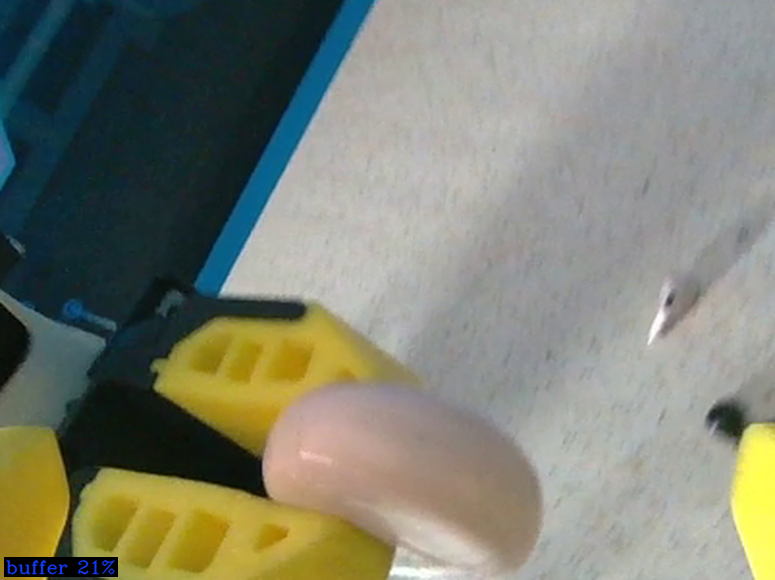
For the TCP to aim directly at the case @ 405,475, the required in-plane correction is 0.2 cm to the right and 2.1 cm down.
